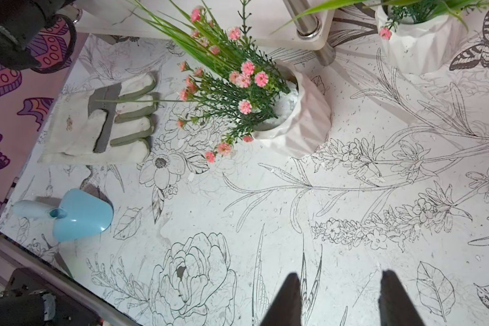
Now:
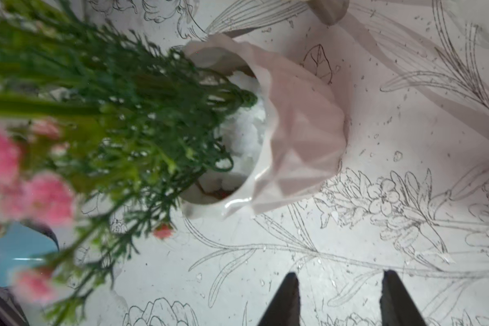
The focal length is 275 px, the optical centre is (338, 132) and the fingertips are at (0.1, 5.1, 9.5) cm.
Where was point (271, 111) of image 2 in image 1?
[300, 90]
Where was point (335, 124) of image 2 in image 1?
[327, 112]
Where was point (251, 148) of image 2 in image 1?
[286, 112]
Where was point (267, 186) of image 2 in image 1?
[295, 124]
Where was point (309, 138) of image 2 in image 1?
[315, 109]
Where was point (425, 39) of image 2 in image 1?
[372, 74]
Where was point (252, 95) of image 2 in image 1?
[288, 89]
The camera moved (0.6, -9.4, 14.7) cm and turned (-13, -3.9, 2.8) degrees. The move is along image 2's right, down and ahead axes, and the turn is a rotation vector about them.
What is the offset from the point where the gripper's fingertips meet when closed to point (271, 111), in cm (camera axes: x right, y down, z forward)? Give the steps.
Same point in image 1: (300, 90)
Lens distortion: small
Corrected for the turn = (300, 90) rotated by (13, 3.9, -2.8) degrees = (314, 25)
Shift in y = 25 − 111 = -86 px
Pixels from centre = 25 − 132 = -107 px
Depth = (focal length × move down − pixels from centre × move ahead) ÷ shift = (275 × (-9.4) − (-107) × 14.7) ÷ (-86) = (-2585 − (-1572.9)) ÷ (-86) = -1012.1 ÷ (-86) = 11.8 cm
Right of the camera = (x − centre x) × depth ÷ focal length = (271 − 338) × 11.8 ÷ 275 = -2.9 cm
Down from the camera = (y − centre y) × depth ÷ focal length = (111 − 132) × 11.8 ÷ 275 = -0.9 cm
From the fingertips = (right, down, depth) − fingertips = (-2.9, -0.9, 11.8) − (0.1, 5.1, 9.5) = (-3.0, -6.0, 2.3) cm
If I closed now, would that point be between the fingertips? no
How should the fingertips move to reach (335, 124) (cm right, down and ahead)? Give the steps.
Same point in image 1: (327, 112)
Lens distortion: small
Corrected for the turn = (327, 112) rotated by (13, 3.9, -2.8) degrees = (343, 47)
Shift in y = 47 − 124 = -77 px
Pixels from centre = 47 − 132 = -85 px
Depth = (focal length × move down − pixels from centre × move ahead) ÷ shift = (275 × (-9.4) − (-85) × 14.7) ÷ (-77) = (-2585 − (-1249.5)) ÷ (-77) = -1335.5 ÷ (-77) = 17.3 cm
Right of the camera = (x − centre x) × depth ÷ focal length = (335 − 338) × 17.3 ÷ 275 = -0.2 cm
Down from the camera = (y − centre y) × depth ÷ focal length = (124 − 132) × 17.3 ÷ 275 = -0.5 cm
From the fingertips = (right, down, depth) − fingertips = (-0.2, -0.5, 17.3) − (0.1, 5.1, 9.5) = (-0.3, -5.6, 7.8) cm
If I closed now, would that point be between the fingertips? no
